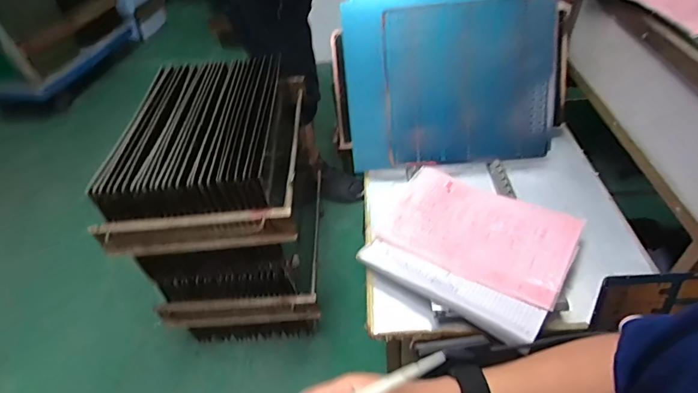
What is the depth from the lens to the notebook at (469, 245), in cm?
72.1
